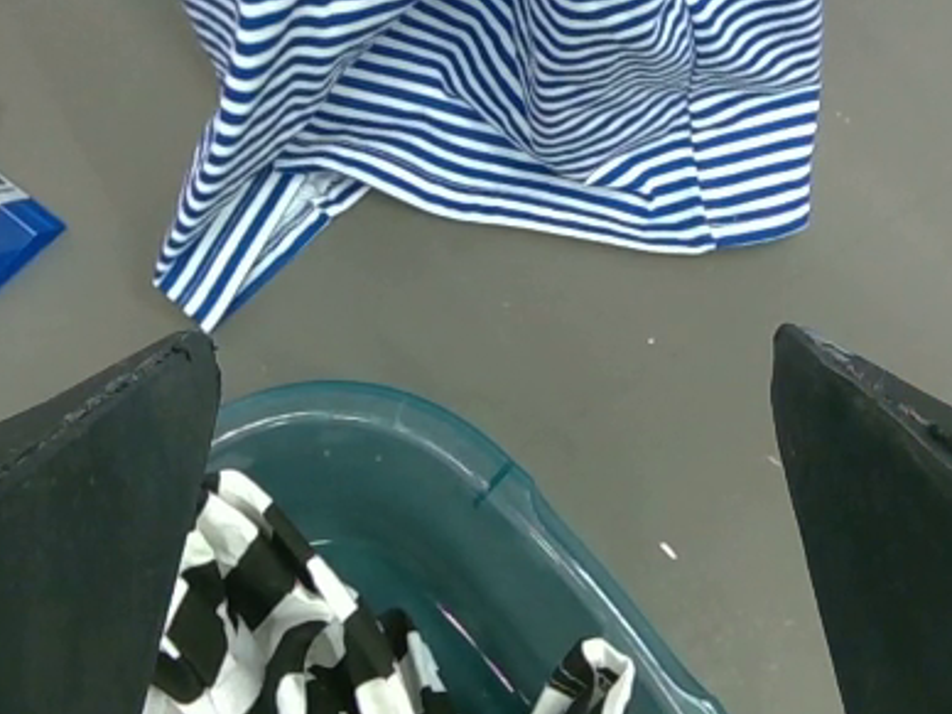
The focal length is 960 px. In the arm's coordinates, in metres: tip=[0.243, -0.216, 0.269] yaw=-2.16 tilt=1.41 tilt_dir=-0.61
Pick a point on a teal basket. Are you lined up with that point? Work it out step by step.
Teal basket: at (435, 526)
Spot straight below the gripper: (431, 601)
Gap right in the image ≈ -0.001 m
Gap up in the image ≈ 0.017 m
Image right, in the arm's axes = (cos(yaw), sin(yaw)) = (cos(-2.16), sin(-2.16)) = (-0.556, -0.831)
Image up, in the arm's axes = (-sin(yaw), cos(yaw)) = (0.831, -0.556)
Move = gap right · image right + gap up · image up = -0.001 · (-0.556, -0.831) + 0.017 · (0.831, -0.556) = (0.015, -0.009) m
New position = tip + move = (0.243, -0.216) + (0.015, -0.009) = (0.258, -0.225) m
Length of the move = √(0.015² + (-0.009)²) = 0.017 m
Lined up (within 0.02 m)? 0.017 < 0.02, so yes
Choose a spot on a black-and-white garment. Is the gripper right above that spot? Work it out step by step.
Black-and-white garment: at (300, 702)
Spot straight below the gripper: (431, 601)
Gap right in the image ≈ -0.039 m
Gap up in the image ≈ -0.038 m
Image right, in the arm's axes = (cos(yaw), sin(yaw)) = (cos(-2.16), sin(-2.16)) = (-0.556, -0.831)
Image up, in the arm's axes = (-sin(yaw), cos(yaw)) = (0.831, -0.556)
Move = gap right · image right + gap up · image up = -0.039 · (-0.556, -0.831) + (-0.038) · (0.831, -0.556) = (-0.010, 0.054) m
New position = tip + move = (0.243, -0.216) + (-0.010, 0.054) = (0.233, -0.162) m
Length of the move = √((-0.010)² + 0.054²) = 0.055 m
Lined up (within 0.02 m)? 0.055 ≥ 0.02, so no
